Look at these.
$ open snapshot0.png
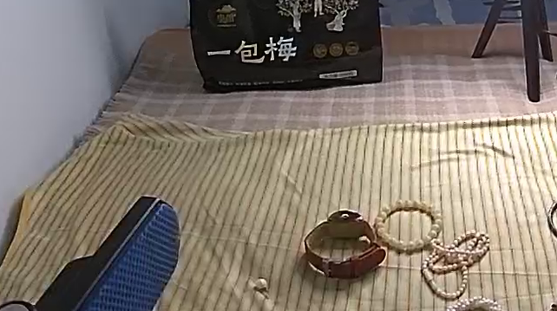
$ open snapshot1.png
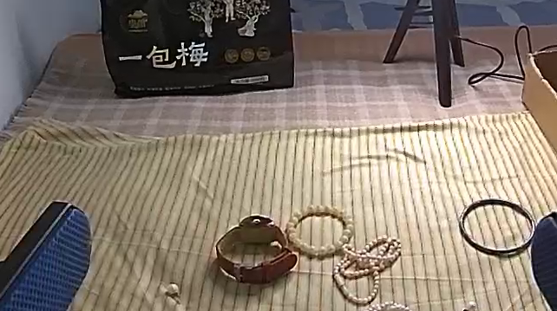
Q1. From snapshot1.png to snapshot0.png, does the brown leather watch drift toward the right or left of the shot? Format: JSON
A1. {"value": "right"}

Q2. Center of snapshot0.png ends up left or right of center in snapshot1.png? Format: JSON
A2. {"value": "left"}

